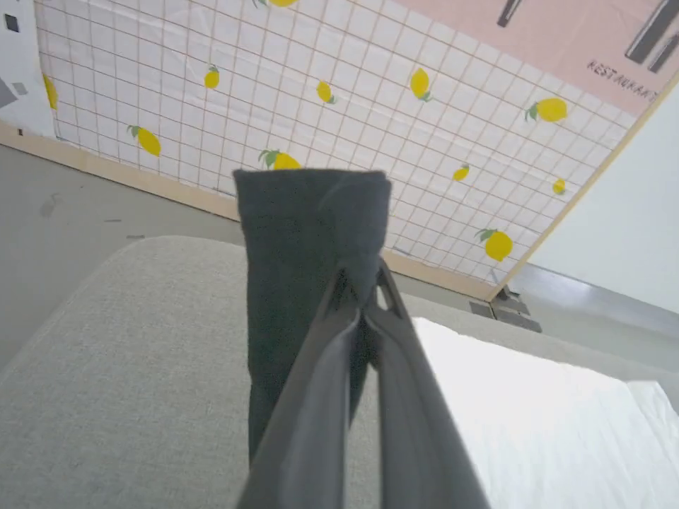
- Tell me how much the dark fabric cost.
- I can't tell its price from the photo.
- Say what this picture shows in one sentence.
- A gripper holds a dark green cloth above a grey surface, with a white cloth to the right and a lemon-patterned backdrop behind.
- From where this photo was taken, how far away is the wall backdrop near (321, 92)?
- 0.730 m
- Quick check: how far is the wall backdrop near (321, 92) from point (577, 153)?
- 0.591 m
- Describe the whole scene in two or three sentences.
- A gripper reaches in from the bottom of the view and holds up a piece of dark, greenish fabric over a grey surface with a rounded corner. A white cloth lies on the right side of that surface. Behind it stands a panel with a white grid pattern and yellow lemons, with a pink area at the top right.
